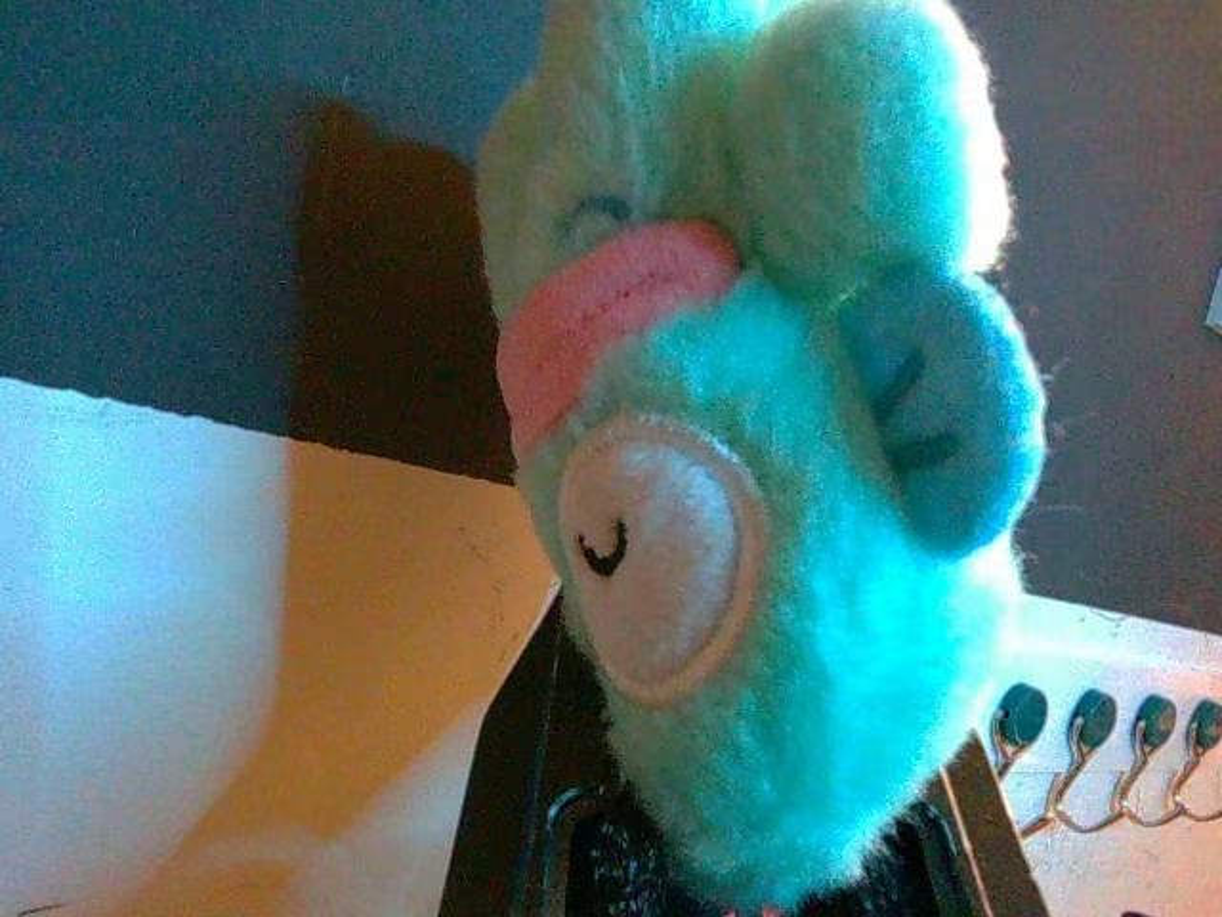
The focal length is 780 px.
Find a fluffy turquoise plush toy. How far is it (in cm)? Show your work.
Position in the image: (764, 478)
Edges: (517, 479), (1043, 393)
Apparent span = sqrt((1043 - 517)^2 + (479 - 393)^2) = 533 px
Physical span ≈ 4.1 cm
Distance = focal length * physical span / apparent span = 780 * 4.1 / 533 = 6.0 cm
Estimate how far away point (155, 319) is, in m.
0.096
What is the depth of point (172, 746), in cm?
10.0
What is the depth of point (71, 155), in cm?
9.0
